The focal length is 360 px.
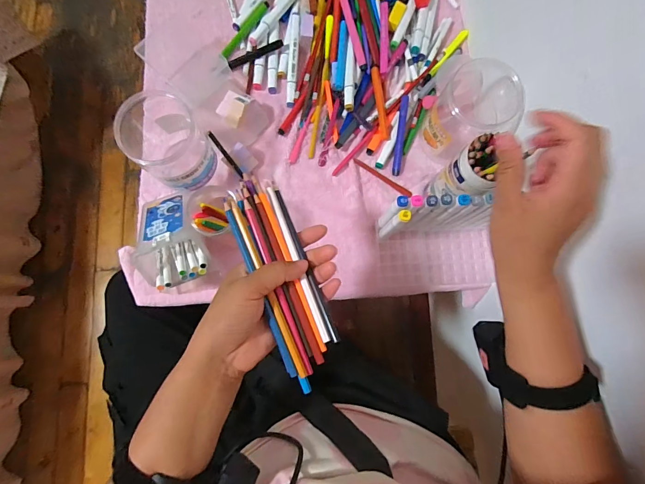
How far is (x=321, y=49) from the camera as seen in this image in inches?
24.38

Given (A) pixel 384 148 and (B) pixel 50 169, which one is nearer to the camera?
(A) pixel 384 148

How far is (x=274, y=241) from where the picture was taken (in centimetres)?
34.9

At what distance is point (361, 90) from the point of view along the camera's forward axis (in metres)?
0.619

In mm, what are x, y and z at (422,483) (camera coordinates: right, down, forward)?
(95, 231, 344)

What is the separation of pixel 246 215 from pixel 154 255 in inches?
9.40

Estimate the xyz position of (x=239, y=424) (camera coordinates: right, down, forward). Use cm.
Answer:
(-11.1, 24.5, 48.2)

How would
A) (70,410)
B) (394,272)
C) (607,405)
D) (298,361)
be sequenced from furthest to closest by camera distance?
(70,410) → (394,272) → (607,405) → (298,361)

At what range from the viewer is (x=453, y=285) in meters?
0.573

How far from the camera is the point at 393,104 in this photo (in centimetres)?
60.7

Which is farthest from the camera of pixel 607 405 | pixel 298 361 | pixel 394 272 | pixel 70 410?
pixel 70 410

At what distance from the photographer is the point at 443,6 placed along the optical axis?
67.3cm

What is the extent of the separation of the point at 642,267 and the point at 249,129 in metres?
0.539

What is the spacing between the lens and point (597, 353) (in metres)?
0.373

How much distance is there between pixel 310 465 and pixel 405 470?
9.2 cm

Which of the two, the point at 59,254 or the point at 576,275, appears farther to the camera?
the point at 59,254

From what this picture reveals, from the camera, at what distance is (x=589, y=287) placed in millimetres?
379

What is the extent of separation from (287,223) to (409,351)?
846 mm

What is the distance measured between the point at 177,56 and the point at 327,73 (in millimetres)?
263

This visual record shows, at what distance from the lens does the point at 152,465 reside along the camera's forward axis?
28.6 cm

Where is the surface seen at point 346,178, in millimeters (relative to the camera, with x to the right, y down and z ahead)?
(40, -107, 603)

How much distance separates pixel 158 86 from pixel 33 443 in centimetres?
104.3

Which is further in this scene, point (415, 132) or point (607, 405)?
point (415, 132)
